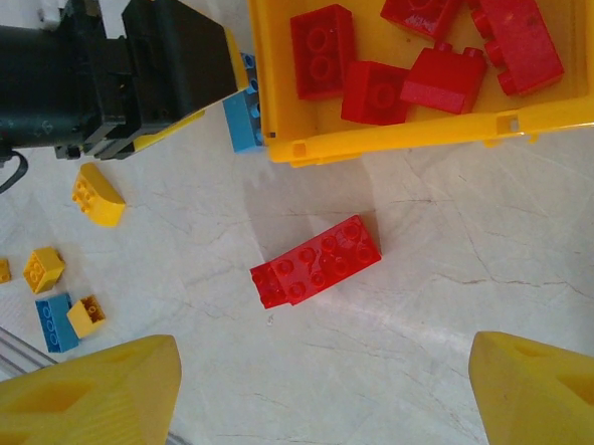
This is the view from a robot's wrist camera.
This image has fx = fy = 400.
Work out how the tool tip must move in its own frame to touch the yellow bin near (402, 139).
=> right: 33 mm; up: 26 mm; forward: 88 mm
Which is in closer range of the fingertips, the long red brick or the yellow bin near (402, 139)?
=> the yellow bin
